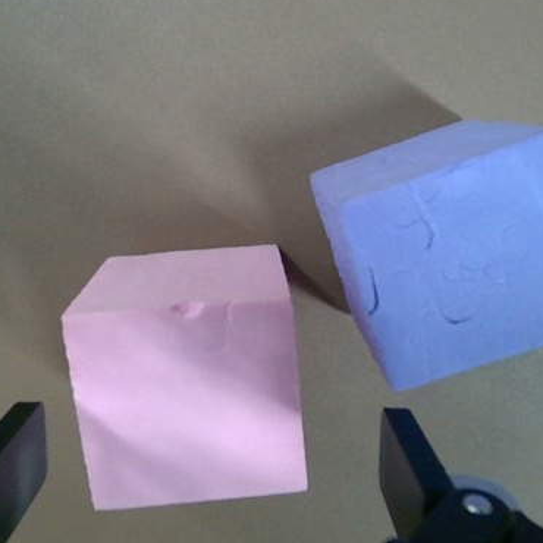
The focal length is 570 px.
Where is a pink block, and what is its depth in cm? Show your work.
Location: (181, 345)
Endpoints: (72, 387), (296, 366)
Apparent size = √((296 - 72)² + (387 - 366)²) = 225 px
Real size ≈ 6.0 cm
Distance = focal length · real size / apparent size = 570 · 6.0 / 225 = 15.2 cm
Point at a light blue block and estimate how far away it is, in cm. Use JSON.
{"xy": [452, 228], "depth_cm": 14.9}
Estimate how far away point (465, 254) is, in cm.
15.0
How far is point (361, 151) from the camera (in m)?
0.20
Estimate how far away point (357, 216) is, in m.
0.15
